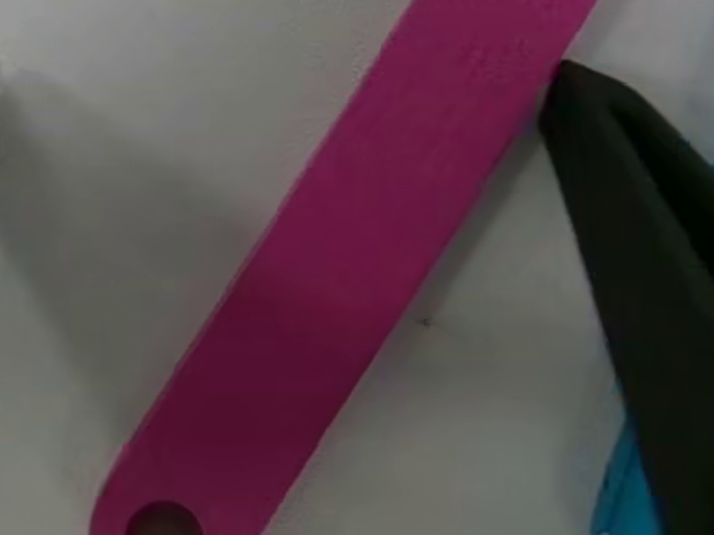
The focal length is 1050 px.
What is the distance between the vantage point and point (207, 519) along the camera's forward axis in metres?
0.119

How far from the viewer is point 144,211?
12.4 centimetres

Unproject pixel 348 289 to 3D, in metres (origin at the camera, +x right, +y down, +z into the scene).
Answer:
(-0.001, 0.002, 0.119)

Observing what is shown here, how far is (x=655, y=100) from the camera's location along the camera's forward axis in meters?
0.131

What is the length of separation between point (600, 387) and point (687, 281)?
36 millimetres

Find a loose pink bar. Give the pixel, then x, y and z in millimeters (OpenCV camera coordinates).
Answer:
[424,126], at (7, -16, 119)

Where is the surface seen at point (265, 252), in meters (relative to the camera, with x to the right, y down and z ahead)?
(-0.011, -0.002, 0.118)

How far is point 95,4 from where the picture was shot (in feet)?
0.398

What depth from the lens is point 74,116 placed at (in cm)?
12.2

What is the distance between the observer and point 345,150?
0.119m

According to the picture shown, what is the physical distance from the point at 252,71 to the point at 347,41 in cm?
1.2

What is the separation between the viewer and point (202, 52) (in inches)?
4.86

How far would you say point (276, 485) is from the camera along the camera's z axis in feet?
0.394

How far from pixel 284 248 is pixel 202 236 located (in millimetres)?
12

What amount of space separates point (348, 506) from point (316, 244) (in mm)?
33
